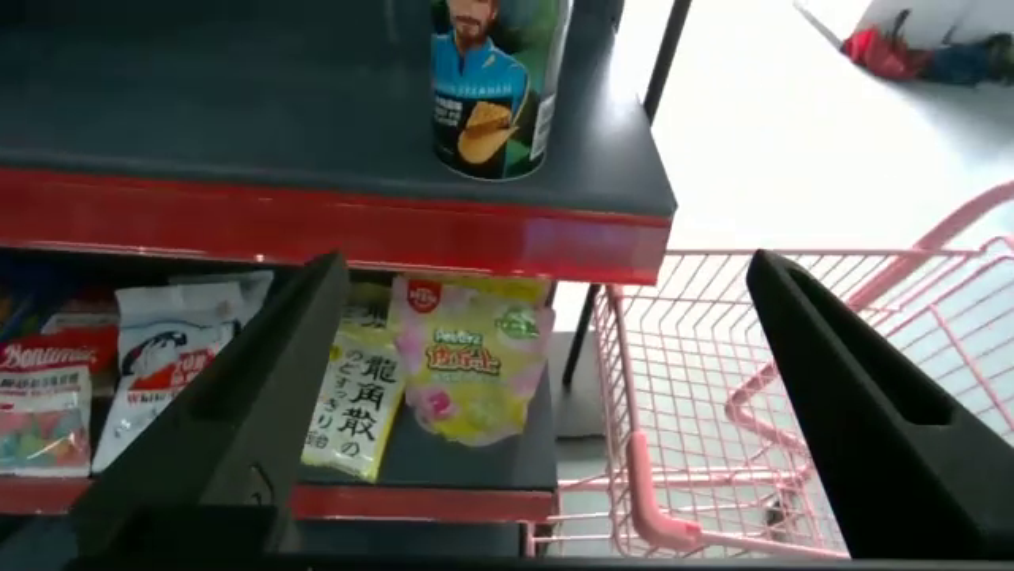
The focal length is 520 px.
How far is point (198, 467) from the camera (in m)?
0.07
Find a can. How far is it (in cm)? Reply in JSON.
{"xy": [498, 40], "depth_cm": 22.9}
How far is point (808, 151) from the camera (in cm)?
227.4
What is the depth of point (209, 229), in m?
0.27
